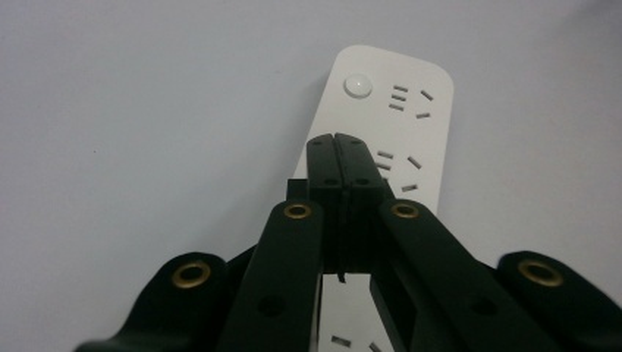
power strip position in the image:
<410, 125>
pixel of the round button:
<357, 85>
